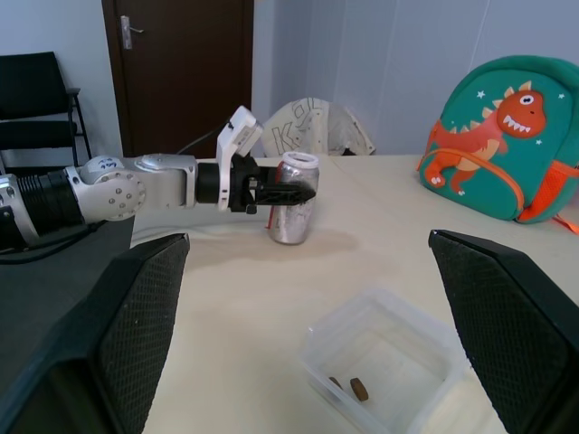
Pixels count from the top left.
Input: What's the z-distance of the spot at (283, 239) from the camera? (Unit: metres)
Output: About 0.462 m
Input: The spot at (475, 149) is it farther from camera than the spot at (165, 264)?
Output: Yep
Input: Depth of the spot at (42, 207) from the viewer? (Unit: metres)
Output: About 0.313 m
